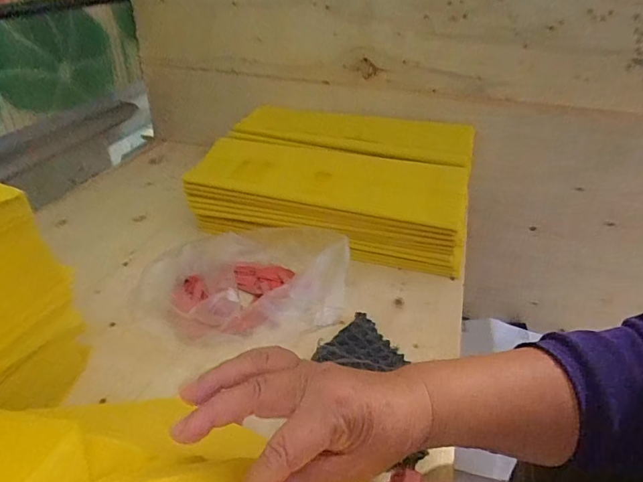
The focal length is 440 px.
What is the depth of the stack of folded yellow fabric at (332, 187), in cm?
63.6
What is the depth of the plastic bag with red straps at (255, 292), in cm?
48.9
